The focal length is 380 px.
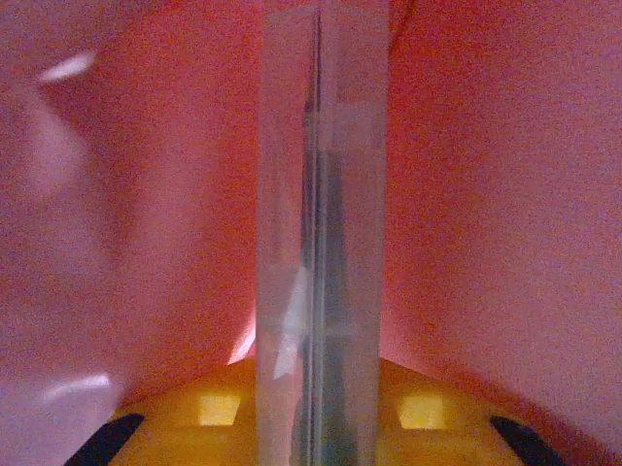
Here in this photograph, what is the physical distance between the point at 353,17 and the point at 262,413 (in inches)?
2.63

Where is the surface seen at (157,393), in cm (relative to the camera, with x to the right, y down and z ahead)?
(-2.7, 2.9, 6.9)

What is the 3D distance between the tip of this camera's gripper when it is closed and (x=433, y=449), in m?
0.040

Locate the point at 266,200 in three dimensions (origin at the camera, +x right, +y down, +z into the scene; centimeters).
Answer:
(-0.7, -0.5, 6.2)

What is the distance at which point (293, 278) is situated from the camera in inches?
2.37

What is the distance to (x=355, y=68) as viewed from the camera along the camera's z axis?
6.3 cm

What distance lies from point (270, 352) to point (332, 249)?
0.063 feet

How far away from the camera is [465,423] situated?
6.1cm

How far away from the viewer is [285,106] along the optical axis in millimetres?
62

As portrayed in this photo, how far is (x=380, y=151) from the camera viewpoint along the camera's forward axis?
0.209 feet

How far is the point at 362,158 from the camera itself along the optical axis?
0.206 ft

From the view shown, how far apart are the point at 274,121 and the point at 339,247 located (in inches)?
0.91

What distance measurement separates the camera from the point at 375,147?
6.3 cm

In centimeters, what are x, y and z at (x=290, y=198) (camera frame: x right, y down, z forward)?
(-0.3, -0.6, 6.1)

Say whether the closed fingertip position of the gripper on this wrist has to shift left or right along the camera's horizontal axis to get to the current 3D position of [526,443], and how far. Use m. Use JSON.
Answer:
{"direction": "right", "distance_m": 0.031}

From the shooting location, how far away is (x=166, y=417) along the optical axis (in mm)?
62

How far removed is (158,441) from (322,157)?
0.164 ft

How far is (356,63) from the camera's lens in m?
0.063

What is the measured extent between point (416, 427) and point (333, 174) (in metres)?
0.044

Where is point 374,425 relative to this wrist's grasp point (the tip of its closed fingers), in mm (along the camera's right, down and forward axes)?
(9, -3, -34)

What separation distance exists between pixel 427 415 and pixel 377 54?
2.47 inches
